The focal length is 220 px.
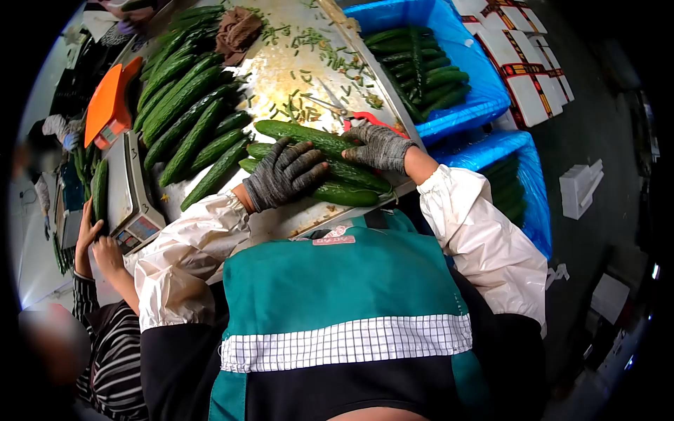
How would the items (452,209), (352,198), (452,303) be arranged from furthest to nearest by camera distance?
(352,198)
(452,209)
(452,303)

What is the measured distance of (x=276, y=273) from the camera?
18.4 cm

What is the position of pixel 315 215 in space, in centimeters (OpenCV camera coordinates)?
(-4.3, 0.6, 43.3)

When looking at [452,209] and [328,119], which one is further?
[328,119]

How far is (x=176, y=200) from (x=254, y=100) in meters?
0.325

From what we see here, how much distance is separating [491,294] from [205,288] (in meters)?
0.377

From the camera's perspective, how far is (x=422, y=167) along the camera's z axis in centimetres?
26.5

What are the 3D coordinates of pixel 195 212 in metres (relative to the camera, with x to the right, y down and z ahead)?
(-0.210, 0.001, 0.270)

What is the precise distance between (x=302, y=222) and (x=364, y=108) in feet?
0.855

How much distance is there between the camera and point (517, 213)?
53.6cm

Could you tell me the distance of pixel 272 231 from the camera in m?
0.442

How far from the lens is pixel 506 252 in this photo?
21.6cm

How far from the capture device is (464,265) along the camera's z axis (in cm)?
25.8

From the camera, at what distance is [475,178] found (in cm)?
23.6

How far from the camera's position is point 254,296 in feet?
0.544

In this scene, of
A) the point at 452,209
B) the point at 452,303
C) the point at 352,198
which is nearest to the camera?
the point at 452,303

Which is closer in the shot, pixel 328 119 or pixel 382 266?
pixel 382 266

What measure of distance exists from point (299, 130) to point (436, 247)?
0.286m

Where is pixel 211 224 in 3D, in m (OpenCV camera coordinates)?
(-0.190, 0.019, 0.286)

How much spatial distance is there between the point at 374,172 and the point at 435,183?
0.511ft

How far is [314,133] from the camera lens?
348mm

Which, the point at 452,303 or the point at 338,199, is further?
the point at 338,199

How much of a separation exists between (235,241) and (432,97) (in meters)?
0.638
